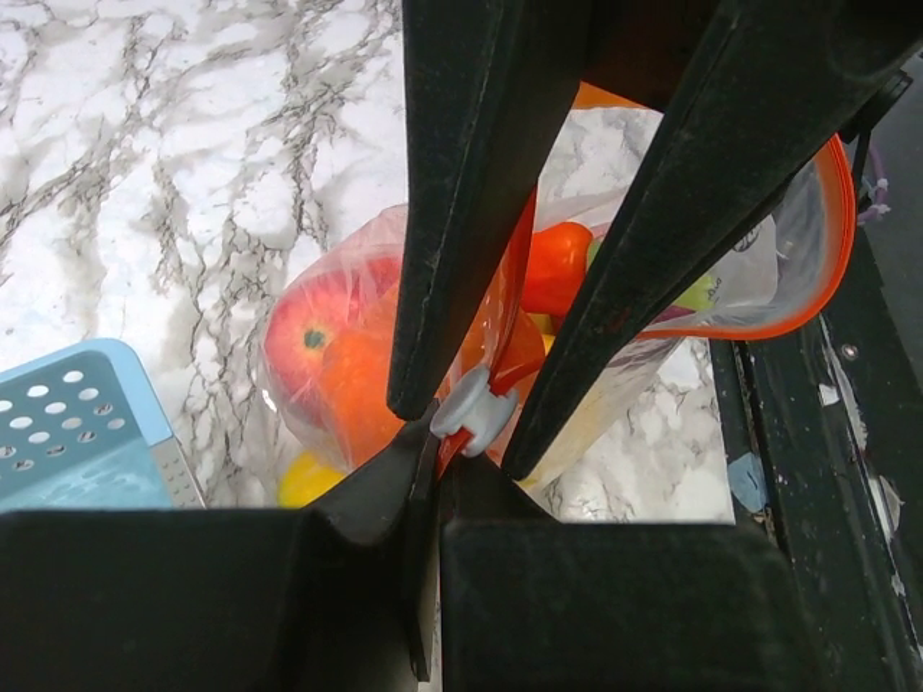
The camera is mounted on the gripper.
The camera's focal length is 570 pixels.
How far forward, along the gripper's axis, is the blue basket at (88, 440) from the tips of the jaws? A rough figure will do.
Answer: approximately 7 centimeters
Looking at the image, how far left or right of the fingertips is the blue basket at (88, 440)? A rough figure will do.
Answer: left by 19 centimeters
